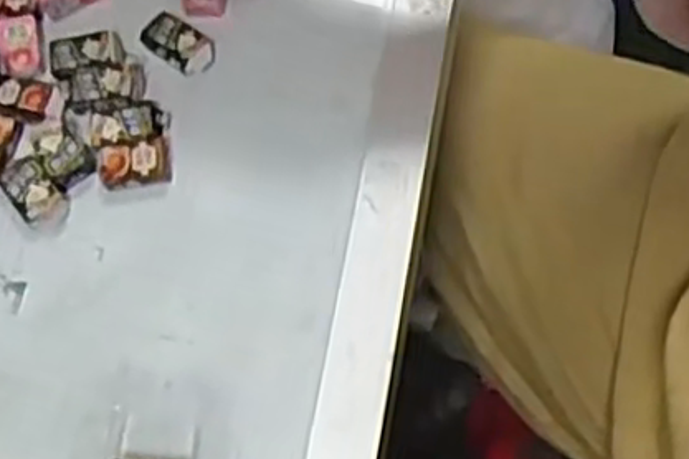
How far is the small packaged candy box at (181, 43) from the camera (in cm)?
42.9
